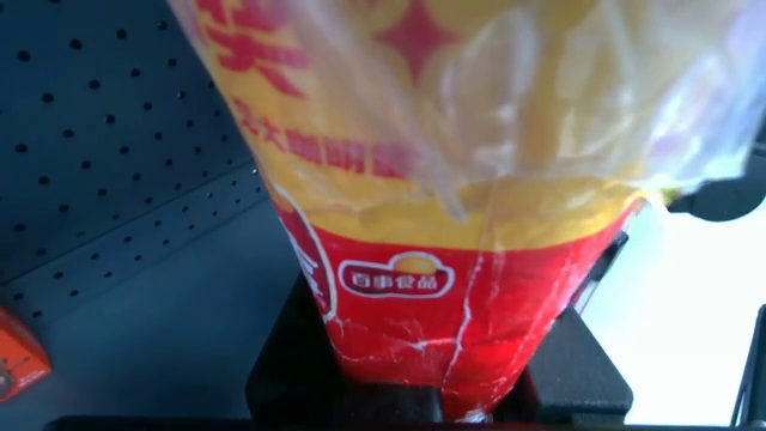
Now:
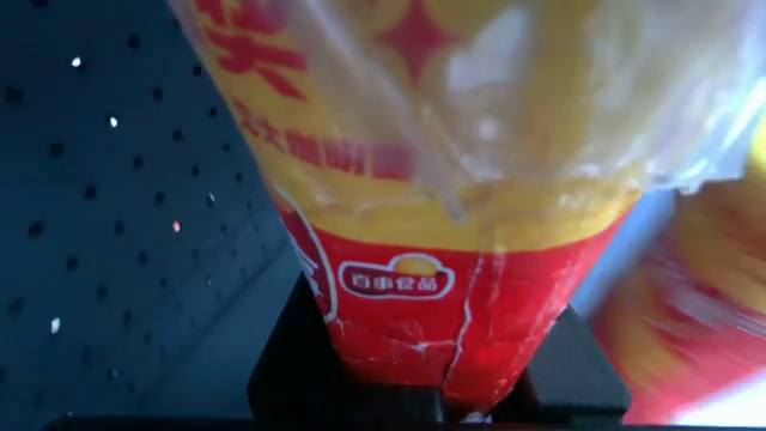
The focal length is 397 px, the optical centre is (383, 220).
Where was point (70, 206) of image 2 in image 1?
[199, 90]
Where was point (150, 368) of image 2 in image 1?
[205, 220]
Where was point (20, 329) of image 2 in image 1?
[154, 154]
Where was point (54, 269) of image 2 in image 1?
[180, 125]
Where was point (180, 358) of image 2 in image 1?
[223, 224]
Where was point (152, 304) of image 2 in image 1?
[219, 175]
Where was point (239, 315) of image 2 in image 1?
[268, 210]
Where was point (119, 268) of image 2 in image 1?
[209, 141]
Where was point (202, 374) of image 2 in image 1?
[236, 237]
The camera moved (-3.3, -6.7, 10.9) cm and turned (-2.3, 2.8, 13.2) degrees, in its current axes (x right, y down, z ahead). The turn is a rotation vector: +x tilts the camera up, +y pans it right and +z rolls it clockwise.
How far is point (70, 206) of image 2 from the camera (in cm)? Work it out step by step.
Same point in image 1: (199, 90)
Lens distortion: small
Without the rotation = (199, 90) rotated by (2.3, -2.8, -13.2) degrees = (145, 118)
Shift in y = 118 - 206 = -88 px
Pixels from centre = 118 - 220 = -102 px
Depth = (focal length * move down - pixels from centre * move ahead) / shift = (397 * (-6.7) - (-102) * 10.9) / (-88) = (-2659.9 - (-1111.8)) / (-88) = -1548.1 / (-88) = 17.6 cm
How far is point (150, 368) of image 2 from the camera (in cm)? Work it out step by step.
Same point in image 1: (205, 220)
Lens distortion: small
Without the rotation = (205, 220) rotated by (2.3, -2.8, -13.2) degrees = (185, 248)
Shift in y = 248 - 368 = -120 px
Pixels from centre = 248 - 220 = 28 px
Depth = (focal length * move down - pixels from centre * move ahead) / shift = (397 * (-6.7) - 28 * 10.9) / (-120) = (-2659.9 - 305.2) / (-120) = -2965.1 / (-120) = 24.7 cm
